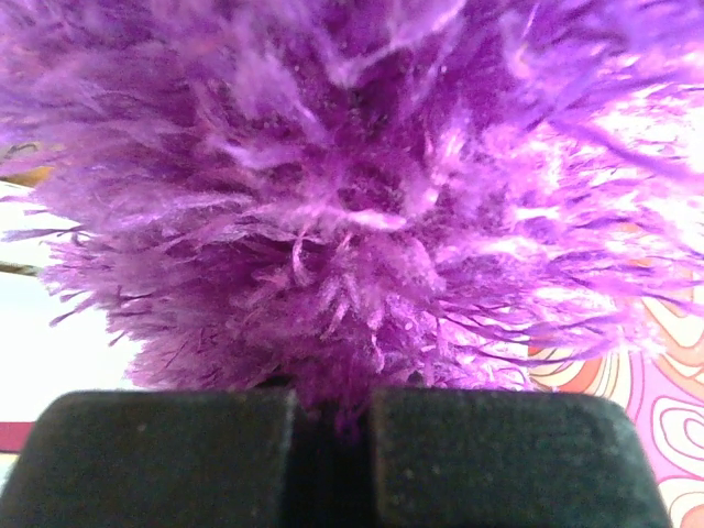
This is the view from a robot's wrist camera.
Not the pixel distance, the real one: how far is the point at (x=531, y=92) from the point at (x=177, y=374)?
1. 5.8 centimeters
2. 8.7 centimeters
2

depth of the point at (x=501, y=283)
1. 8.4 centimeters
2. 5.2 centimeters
1

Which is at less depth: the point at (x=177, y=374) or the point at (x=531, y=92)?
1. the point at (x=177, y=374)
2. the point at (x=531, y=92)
2

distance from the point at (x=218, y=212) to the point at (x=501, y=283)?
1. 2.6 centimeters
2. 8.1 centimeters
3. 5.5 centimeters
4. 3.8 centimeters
3

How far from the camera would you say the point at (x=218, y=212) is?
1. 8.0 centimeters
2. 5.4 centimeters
1

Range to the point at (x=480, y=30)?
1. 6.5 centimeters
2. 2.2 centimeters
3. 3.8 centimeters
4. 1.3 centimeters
1

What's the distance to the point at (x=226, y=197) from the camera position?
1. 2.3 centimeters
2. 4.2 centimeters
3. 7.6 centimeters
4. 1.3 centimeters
3

